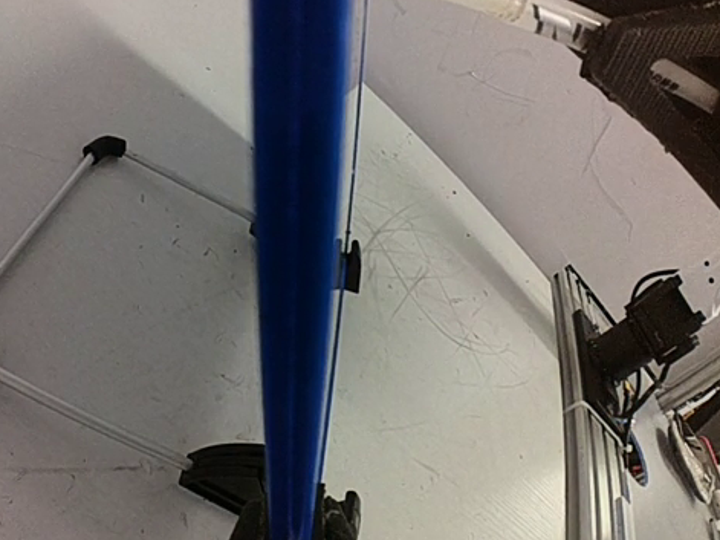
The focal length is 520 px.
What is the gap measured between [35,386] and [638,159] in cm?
72.5

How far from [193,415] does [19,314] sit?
0.08 m

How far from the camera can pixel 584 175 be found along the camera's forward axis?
0.67 meters

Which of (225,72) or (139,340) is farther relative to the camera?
(225,72)

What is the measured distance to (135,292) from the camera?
0.22 meters

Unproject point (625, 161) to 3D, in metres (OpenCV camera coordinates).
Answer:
(0.372, -0.145, 0.650)

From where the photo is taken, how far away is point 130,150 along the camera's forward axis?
271mm

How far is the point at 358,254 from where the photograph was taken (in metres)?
0.38

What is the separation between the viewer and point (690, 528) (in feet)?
1.87

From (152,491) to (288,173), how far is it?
0.18 metres

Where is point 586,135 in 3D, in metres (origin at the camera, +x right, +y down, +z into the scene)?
(0.312, -0.178, 0.652)

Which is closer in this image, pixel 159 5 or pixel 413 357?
pixel 413 357

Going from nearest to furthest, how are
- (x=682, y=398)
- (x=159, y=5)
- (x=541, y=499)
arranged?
1. (x=541, y=499)
2. (x=159, y=5)
3. (x=682, y=398)

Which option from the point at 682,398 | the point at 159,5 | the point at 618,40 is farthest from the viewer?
the point at 682,398

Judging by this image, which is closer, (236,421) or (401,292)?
(236,421)

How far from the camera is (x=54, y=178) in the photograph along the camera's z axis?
22.1cm

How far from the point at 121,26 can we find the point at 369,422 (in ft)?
1.11

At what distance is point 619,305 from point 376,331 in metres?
0.56

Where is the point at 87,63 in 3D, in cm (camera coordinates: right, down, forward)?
(-17.5, -13.6, 28.9)

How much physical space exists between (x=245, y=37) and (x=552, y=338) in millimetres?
481

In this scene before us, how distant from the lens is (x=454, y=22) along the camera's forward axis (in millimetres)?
635

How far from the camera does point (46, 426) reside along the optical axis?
0.15m

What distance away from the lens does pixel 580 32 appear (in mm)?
107
